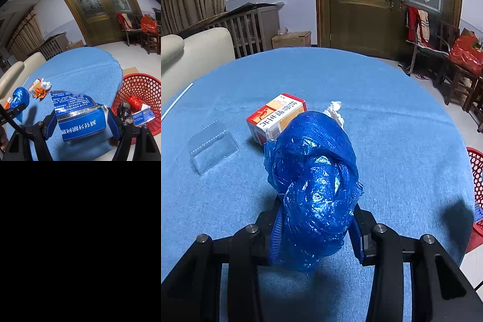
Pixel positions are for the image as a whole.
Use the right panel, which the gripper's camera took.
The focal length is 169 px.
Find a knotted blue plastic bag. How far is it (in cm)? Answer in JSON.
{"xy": [314, 185], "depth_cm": 8.7}
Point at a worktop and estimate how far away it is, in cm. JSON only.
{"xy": [396, 144], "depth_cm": 24.5}
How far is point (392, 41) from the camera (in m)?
1.91
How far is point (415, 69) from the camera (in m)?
1.94
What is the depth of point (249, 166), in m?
0.23
